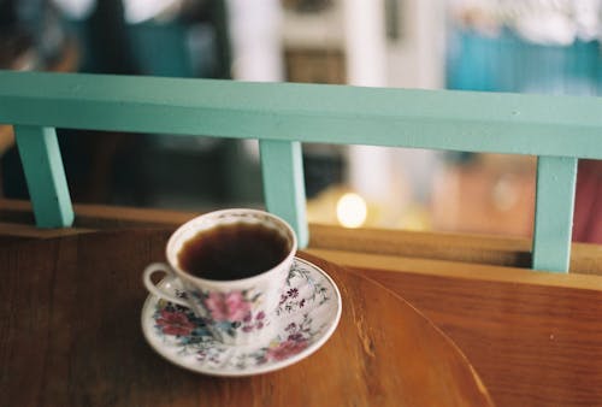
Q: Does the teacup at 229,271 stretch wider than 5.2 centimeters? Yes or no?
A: Yes.
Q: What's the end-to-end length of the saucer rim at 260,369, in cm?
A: Roughly 12.7 centimeters.
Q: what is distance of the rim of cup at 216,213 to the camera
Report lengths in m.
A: The depth is 0.898 meters.
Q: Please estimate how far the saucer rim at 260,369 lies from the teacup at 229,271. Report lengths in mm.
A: approx 79 millimeters
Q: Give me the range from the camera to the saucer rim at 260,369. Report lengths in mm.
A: About 829 millimeters.
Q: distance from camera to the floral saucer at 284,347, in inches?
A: It's about 33.6 inches away.
